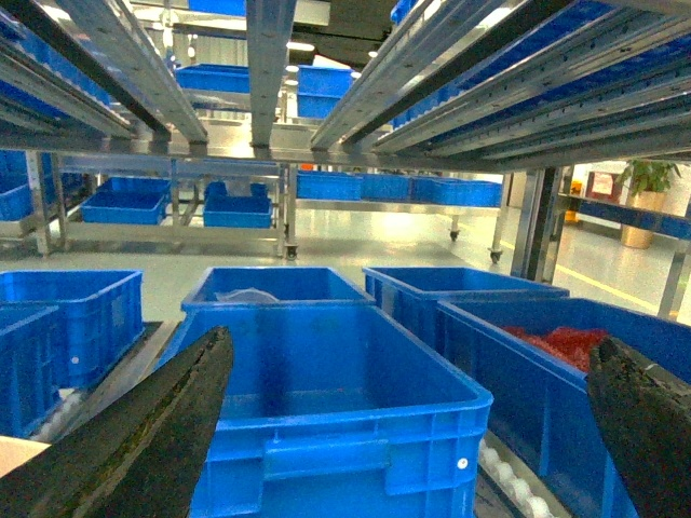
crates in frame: yes
